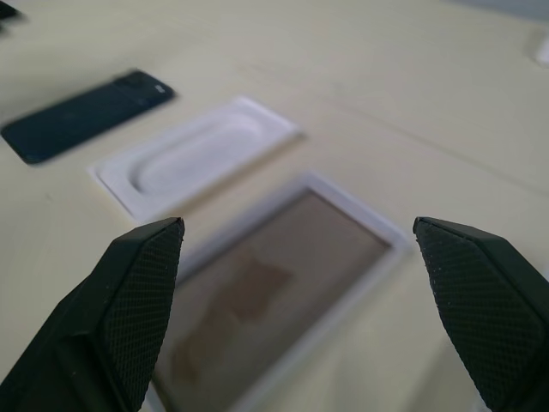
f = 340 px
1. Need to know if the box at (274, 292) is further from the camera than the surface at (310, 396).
Yes.
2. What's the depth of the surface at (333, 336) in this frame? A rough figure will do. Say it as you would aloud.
Eighteen centimetres.
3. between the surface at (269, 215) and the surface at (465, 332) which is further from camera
The surface at (269, 215).
